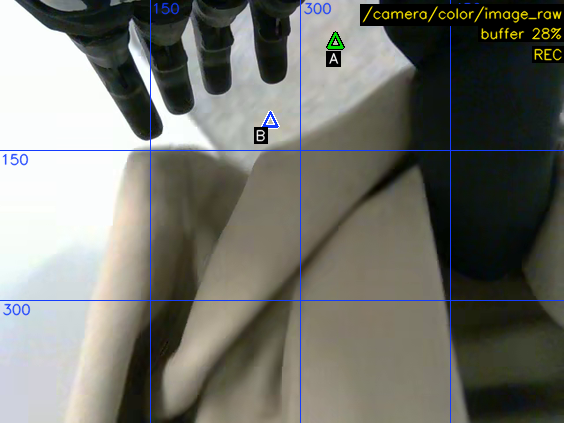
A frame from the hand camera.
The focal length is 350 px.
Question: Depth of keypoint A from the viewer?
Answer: 50.8 cm

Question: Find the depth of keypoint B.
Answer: 55.0 cm

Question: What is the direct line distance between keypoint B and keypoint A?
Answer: 15.0 cm

